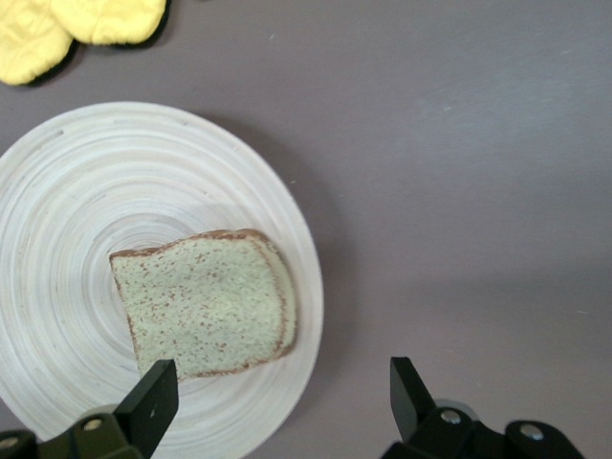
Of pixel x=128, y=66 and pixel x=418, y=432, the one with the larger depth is pixel x=128, y=66.
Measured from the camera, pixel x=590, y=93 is 25.7 cm away.
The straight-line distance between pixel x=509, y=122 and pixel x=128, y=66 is 30.2 cm.
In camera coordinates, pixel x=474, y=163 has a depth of 27.2 cm.
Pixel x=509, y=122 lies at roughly 26.6 cm from the camera.
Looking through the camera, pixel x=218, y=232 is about 27.5 cm away.
